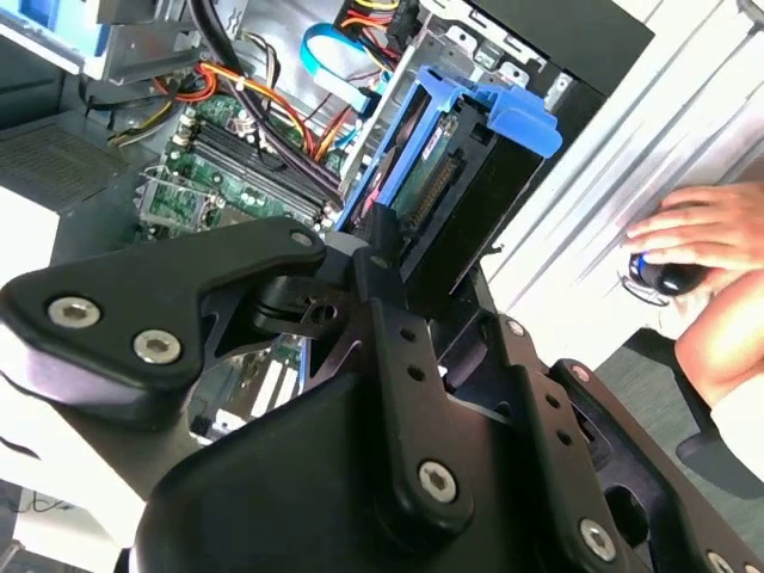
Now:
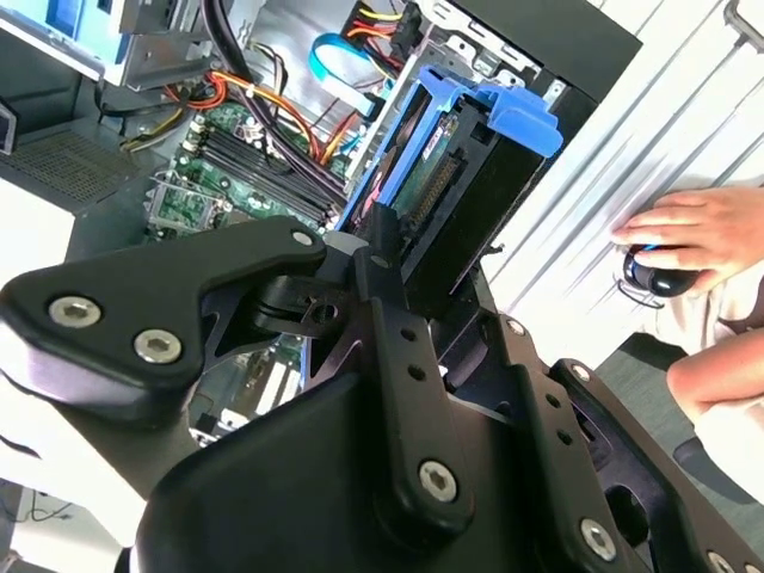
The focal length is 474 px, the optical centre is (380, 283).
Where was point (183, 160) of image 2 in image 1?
[174, 155]
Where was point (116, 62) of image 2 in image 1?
[96, 54]
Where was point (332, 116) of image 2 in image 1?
[327, 108]
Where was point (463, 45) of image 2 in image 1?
[464, 36]
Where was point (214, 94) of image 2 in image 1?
[204, 87]
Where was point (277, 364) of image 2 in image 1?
[273, 363]
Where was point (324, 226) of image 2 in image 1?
[319, 222]
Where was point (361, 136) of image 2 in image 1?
[357, 130]
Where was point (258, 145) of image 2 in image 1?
[251, 139]
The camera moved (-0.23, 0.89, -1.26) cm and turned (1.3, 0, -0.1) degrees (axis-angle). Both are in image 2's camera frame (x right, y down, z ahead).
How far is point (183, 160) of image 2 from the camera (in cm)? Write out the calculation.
In image 1: (174, 155)
Lens distortion: small
Without the rotation = (174, 155) rotated by (-1.3, 0, 0.1) degrees = (175, 166)
Disparity in x = 175 − 183 = -8 px, too small to triangulate
Estimated depth ≈ 45.5 cm
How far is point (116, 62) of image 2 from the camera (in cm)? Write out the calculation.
In image 1: (96, 54)
Lens distortion: small
Without the rotation = (96, 54) rotated by (-1.3, 0, 0.1) degrees = (99, 67)
Disparity in x = 99 − 116 = -17 px
Pixels from centre = 99 − 380 = -281 px
Depth = (focal length × move right − pixels from centre × move ahead) ÷ disparity = (474 × (-0.23) − (-281) × (-1.26)) ÷ (-17) = (-109.02 − 354.06) ÷ (-17) = -463.08 ÷ (-17) = 27.2 cm
